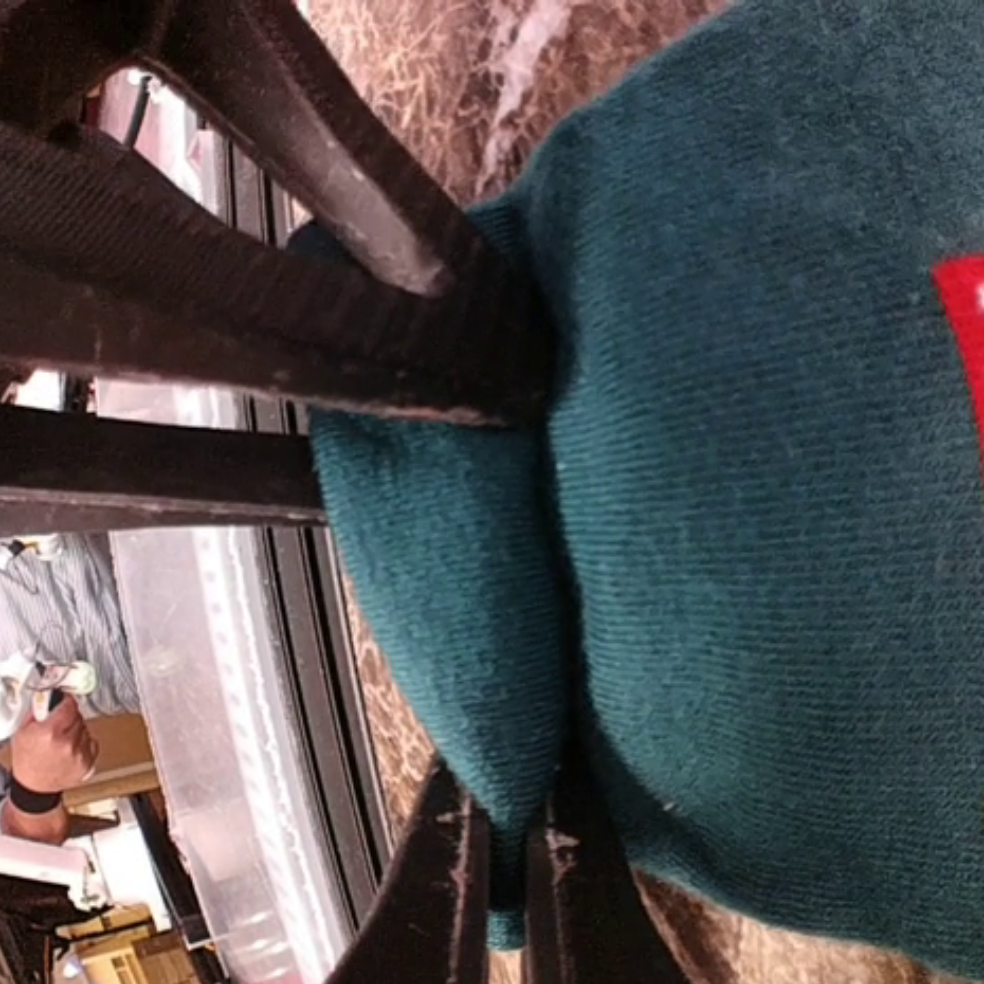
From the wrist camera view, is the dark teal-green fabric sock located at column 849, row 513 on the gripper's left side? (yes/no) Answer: no
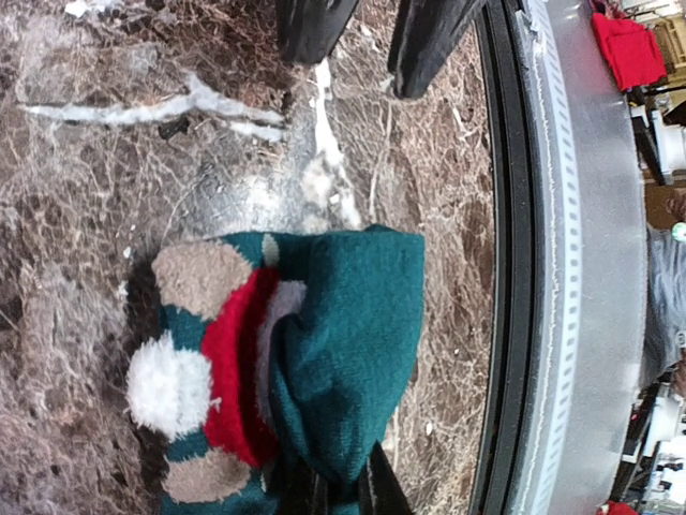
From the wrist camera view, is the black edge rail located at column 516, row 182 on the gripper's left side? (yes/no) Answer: no
